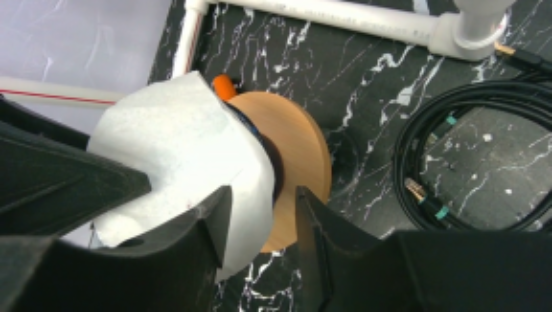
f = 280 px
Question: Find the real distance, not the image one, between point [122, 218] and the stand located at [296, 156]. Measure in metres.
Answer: Approx. 0.114 m.

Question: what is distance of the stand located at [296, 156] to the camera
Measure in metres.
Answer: Approx. 0.189 m.

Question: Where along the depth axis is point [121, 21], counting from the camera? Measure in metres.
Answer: Approx. 0.476 m.

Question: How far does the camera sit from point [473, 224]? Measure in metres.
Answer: Approx. 0.253 m.

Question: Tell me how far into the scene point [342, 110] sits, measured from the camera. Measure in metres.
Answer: Approx. 0.318 m.

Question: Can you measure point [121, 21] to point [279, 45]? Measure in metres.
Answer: Approx. 0.305 m.

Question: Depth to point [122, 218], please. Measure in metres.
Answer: Approx. 0.166 m.

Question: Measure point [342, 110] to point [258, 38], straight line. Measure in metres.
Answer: Approx. 0.160 m.

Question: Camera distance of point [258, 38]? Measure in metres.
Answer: Approx. 0.381 m.

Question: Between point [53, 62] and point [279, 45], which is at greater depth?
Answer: Point [53, 62].

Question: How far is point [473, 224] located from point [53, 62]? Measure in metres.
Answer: Approx. 0.599 m.

